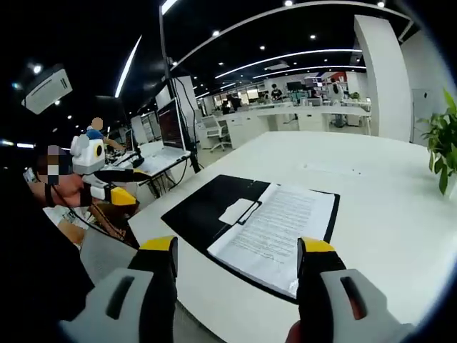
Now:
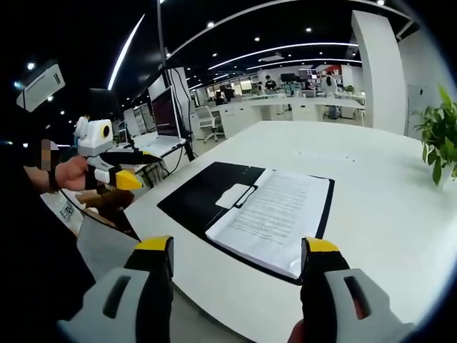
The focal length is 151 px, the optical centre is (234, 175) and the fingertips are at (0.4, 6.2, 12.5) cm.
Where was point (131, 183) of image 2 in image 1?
[126, 199]
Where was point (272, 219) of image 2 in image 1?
[274, 237]
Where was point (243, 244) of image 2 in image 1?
[244, 263]
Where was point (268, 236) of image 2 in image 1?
[269, 255]
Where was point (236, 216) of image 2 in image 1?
[239, 234]
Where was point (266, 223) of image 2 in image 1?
[268, 241]
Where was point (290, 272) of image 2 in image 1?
[290, 292]
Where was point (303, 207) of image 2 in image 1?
[307, 224]
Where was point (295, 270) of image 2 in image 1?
[296, 290]
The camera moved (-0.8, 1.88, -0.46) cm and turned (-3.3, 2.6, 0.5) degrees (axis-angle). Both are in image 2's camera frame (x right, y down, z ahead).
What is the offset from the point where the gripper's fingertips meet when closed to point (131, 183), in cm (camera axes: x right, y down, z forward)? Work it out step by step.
Same point in image 1: (126, 199)
Lens distortion: too large to triangulate
Depth ≈ 19.6 cm
Right of the camera ≈ -16.0 cm
Down from the camera ≈ 1.3 cm
From the fingertips = (right, down, depth) − fingertips = (-16.0, 1.3, 19.6) − (0.4, 6.2, 12.5) = (-16.4, -4.9, 7.1) cm
Between the fingers? no
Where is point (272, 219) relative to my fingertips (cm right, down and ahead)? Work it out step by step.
Same point in image 1: (274, 237)
Lens distortion: small
Without the rotation = (274, 237) rotated by (3.3, -2.6, -0.5) degrees = (266, 226)
Shift in y = 226 − 219 = 7 px, too small to triangulate
Depth ≈ 31.4 cm
Right of the camera ≈ 8.3 cm
Down from the camera ≈ 9.6 cm
From the fingertips = (right, down, depth) − fingertips = (8.3, 9.6, 31.4) − (0.4, 6.2, 12.5) = (7.9, 3.4, 18.9) cm
Between the fingers? no
